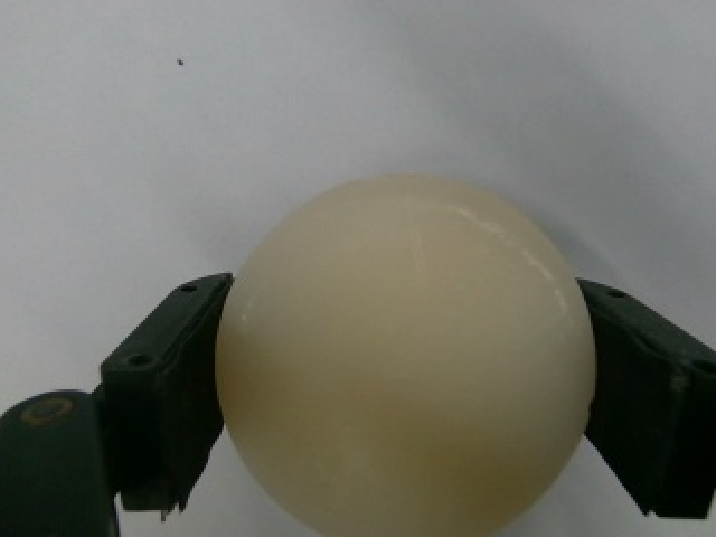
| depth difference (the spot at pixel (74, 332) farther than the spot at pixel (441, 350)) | 4.5 cm |
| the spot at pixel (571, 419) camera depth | 8.0 cm |
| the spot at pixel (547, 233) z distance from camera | 11.4 cm |
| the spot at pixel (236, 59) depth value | 11.6 cm |
